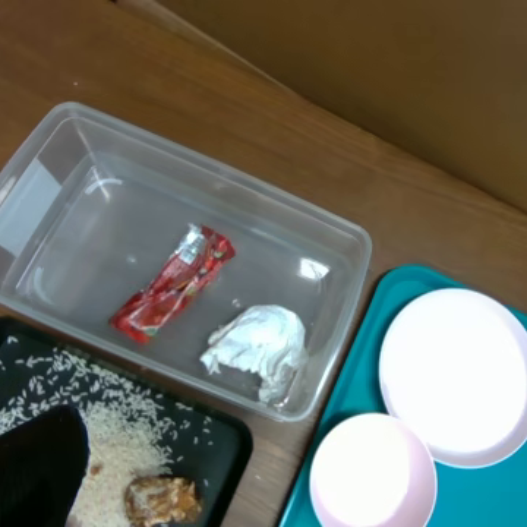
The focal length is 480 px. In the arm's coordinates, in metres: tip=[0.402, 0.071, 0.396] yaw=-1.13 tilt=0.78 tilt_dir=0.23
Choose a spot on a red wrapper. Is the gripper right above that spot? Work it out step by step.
Red wrapper: at (204, 251)
Going straight down, the gripper lands at: (229, 417)
Error right in the image ≈ -0.036 m
Error up in the image ≈ 0.161 m
Image right, in the arm's axes = (cos(yaw), sin(yaw)) = (cos(-1.13), sin(-1.13)) = (0.427, -0.904)
Image up, in the arm's axes = (-sin(yaw), cos(yaw)) = (0.904, 0.427)
Move = error right · image right + error up · image up = -0.036 · (0.427, -0.904) + 0.161 · (0.904, 0.427) = (0.130, 0.101) m
Goal = tip + move = (0.402, 0.071) + (0.130, 0.101) = (0.532, 0.172) m
Distance to move = √(0.130² + 0.101²) = 0.165 m
Lined up (within 0.02 m)? 0.165 ≥ 0.02, so no
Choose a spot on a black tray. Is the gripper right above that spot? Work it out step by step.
Black tray: at (214, 451)
Going straight down, the gripper lands at: (229, 417)
Error right in the image ≈ -0.013 m
Error up in the image ≈ -0.032 m
Image right, in the arm's axes = (cos(yaw), sin(yaw)) = (cos(-1.13), sin(-1.13)) = (0.427, -0.904)
Image up, in the arm's axes = (-sin(yaw), cos(yaw)) = (0.904, 0.427)
Move = error right · image right + error up · image up = -0.013 · (0.427, -0.904) + (-0.032) · (0.904, 0.427) = (-0.034, -0.002) m
Goal = tip + move = (0.402, 0.071) + (-0.034, -0.002) = (0.368, 0.069) m
Distance to move = √((-0.034)² + (-0.002)²) = 0.034 m
Lined up (within 0.02 m)? 0.034 ≥ 0.02, so no
